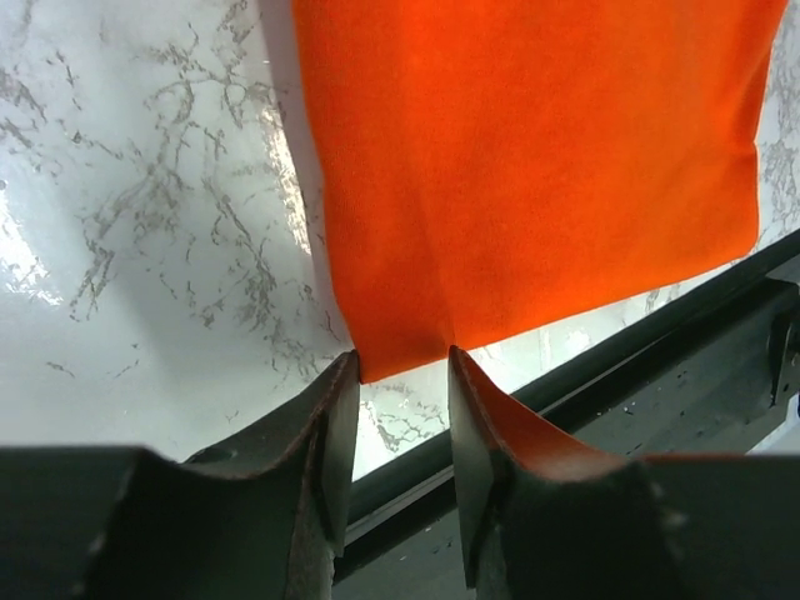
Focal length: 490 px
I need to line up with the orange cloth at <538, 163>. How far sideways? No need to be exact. 4 cm to the right
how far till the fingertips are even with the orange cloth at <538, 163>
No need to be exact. about 5 cm
